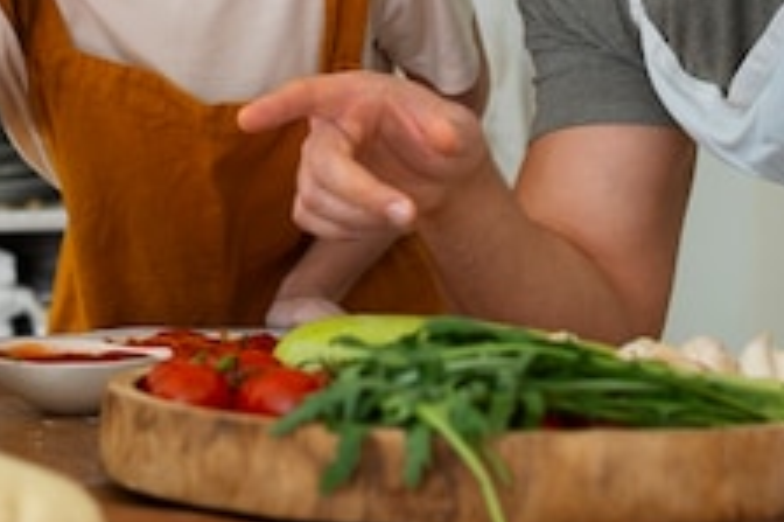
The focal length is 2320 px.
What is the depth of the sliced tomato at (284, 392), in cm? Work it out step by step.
Endpoints: (236, 389), (318, 389)
Physical size ≈ 4.8 cm
Apparent size = 318 - 236 = 82 px
Depth = focal length * physical size / apparent size = 2320 * 4.8 / 82 = 135.8 cm
